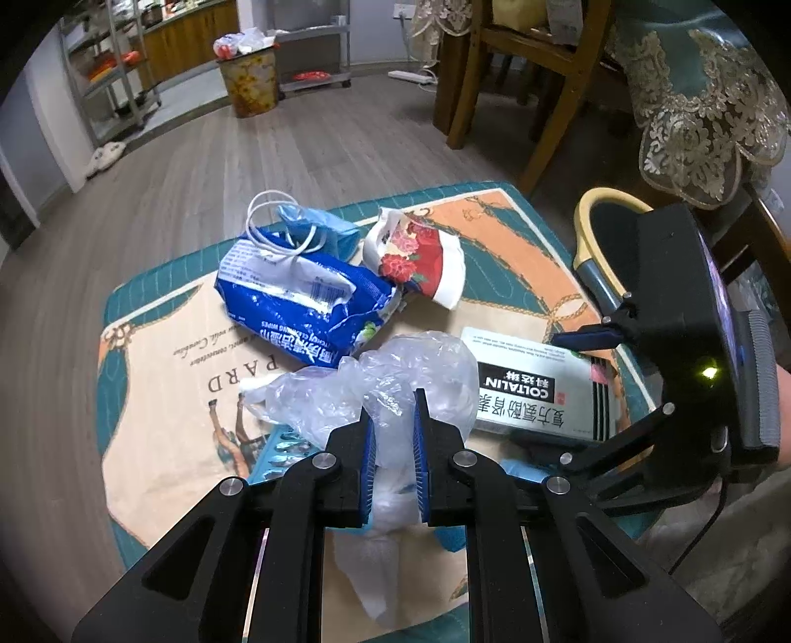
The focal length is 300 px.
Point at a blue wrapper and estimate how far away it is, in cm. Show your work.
Pixel: (317, 306)
Edge pixels: (273, 345), (326, 254)
Size in the image = √((326 - 273)² + (345 - 254)²) = 105 px
Physical size ≈ 7.1 cm
Depth = focal length × physical size / size in the image = 300 × 7.1 / 105 = 20.3 cm
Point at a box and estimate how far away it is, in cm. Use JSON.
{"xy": [537, 387], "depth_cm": 18.6}
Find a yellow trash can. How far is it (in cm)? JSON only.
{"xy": [251, 101], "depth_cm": 84.6}
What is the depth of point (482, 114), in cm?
95.1
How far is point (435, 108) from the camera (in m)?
0.800
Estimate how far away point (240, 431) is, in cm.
19.0
